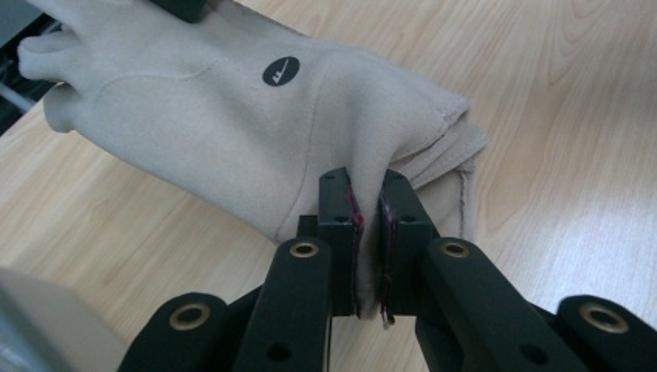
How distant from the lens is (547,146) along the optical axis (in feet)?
0.732

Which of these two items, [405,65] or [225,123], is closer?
[225,123]

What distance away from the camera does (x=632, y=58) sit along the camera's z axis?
240mm

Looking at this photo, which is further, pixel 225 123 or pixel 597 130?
pixel 597 130

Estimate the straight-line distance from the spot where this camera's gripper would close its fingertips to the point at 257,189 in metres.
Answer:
0.041

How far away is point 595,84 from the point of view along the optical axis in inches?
9.31

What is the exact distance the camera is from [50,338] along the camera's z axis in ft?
0.542

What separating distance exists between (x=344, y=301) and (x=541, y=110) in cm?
22.9

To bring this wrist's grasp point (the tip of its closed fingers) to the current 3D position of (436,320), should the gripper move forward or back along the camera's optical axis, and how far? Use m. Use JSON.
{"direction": "back", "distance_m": 0.042}

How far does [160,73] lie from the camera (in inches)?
5.78

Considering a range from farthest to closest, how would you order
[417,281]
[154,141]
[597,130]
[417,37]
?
[417,37] > [597,130] > [154,141] > [417,281]

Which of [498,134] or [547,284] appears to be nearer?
[547,284]

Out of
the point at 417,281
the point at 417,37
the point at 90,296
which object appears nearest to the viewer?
the point at 417,281

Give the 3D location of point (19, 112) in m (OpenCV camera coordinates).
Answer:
(-1.281, -0.305, 1.387)

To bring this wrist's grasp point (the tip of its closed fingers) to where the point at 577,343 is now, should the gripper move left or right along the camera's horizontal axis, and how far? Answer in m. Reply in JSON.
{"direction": "right", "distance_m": 0.029}

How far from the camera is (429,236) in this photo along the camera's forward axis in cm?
7.8

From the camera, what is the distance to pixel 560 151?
22.0cm

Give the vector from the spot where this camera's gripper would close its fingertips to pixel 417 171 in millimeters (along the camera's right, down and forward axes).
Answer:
(24, -12, 15)

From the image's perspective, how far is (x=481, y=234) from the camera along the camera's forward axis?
8.10 inches

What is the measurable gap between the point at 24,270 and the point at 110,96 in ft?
0.741

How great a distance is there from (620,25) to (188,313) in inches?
13.70

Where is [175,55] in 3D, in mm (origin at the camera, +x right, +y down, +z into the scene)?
(-69, -59, 152)

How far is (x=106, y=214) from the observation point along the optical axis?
0.913 ft

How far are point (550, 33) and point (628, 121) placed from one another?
9.5cm

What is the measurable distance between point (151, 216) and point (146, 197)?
0.020 meters

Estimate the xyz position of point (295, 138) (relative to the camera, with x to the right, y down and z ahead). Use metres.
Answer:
(-0.013, -0.020, 0.141)

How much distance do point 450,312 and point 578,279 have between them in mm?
172
